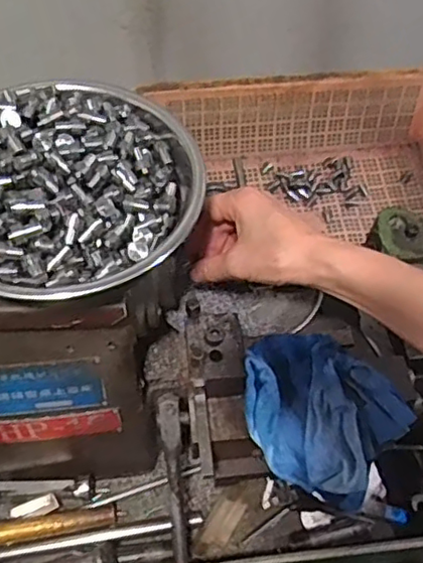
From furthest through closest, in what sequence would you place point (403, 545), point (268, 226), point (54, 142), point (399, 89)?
point (399, 89), point (403, 545), point (268, 226), point (54, 142)

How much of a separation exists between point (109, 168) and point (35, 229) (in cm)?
6.5

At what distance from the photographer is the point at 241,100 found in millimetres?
757

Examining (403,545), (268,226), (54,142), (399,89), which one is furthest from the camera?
(399,89)

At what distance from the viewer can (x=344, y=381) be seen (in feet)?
1.458

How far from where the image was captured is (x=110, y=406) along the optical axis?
0.517 m

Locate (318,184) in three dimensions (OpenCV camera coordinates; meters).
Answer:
(0.135, -0.121, 0.799)

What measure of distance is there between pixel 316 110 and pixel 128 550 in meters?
0.538

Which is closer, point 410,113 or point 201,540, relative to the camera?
point 201,540

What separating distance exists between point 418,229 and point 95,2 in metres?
0.505

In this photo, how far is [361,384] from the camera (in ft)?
1.458

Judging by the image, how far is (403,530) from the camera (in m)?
0.600

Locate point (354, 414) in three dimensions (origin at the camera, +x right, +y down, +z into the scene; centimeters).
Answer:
(9.8, 9.1, 43.2)

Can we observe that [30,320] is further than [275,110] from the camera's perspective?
No

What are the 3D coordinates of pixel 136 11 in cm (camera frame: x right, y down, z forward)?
(-9.0, -32.8, 79.1)

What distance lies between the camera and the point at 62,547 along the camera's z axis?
1.905 ft

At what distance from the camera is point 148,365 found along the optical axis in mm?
555

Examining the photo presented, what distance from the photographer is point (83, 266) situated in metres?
0.364

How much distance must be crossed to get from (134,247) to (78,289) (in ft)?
0.133

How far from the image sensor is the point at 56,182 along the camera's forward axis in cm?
38.1

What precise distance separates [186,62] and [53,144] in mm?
511

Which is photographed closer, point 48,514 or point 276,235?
point 276,235

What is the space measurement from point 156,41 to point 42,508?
1.868 feet
